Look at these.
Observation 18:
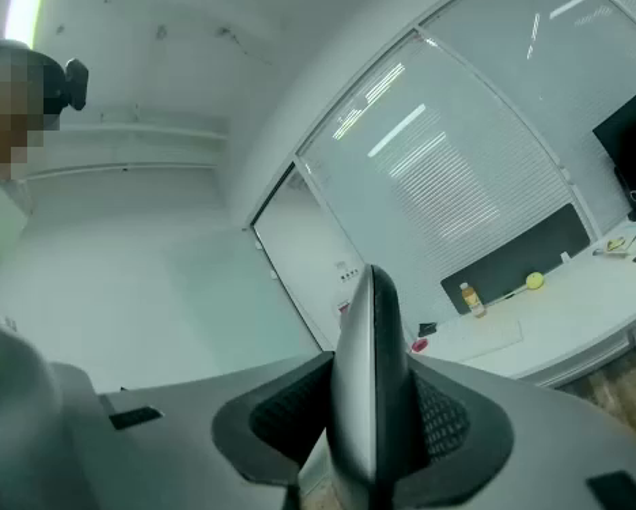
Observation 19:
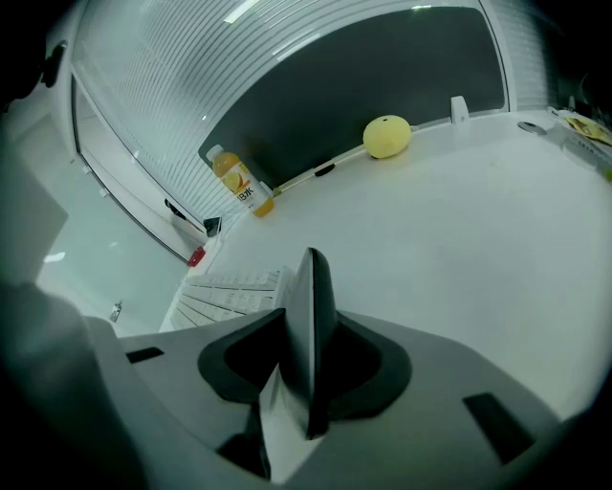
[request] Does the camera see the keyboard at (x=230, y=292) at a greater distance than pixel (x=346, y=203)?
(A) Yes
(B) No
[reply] B
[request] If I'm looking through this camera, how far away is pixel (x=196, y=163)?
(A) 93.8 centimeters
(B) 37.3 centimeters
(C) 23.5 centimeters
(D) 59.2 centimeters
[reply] B
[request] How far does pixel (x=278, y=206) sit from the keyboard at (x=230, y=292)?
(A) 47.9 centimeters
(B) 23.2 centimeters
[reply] B
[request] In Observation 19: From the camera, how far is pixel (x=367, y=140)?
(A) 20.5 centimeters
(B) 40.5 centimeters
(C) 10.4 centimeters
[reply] A
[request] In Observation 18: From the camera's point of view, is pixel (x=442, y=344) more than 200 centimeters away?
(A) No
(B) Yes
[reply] A
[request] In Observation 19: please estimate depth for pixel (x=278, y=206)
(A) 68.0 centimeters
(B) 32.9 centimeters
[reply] B
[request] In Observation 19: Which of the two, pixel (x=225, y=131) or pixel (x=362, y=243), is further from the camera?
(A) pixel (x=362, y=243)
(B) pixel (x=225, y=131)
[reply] B
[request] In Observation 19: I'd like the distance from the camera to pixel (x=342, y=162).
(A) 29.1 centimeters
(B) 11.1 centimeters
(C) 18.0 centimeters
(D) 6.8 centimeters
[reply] A
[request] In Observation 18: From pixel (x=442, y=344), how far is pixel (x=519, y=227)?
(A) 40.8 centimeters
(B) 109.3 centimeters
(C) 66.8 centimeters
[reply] C
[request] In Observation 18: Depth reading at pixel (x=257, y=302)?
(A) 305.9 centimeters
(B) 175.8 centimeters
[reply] B
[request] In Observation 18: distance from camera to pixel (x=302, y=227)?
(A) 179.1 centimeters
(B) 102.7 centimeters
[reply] A
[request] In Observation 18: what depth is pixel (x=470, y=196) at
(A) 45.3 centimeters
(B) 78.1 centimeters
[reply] B
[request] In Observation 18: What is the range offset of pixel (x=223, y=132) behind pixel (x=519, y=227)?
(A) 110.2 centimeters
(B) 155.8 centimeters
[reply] B
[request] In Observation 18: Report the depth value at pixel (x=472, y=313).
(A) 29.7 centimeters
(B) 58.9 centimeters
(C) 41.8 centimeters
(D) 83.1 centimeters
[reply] D
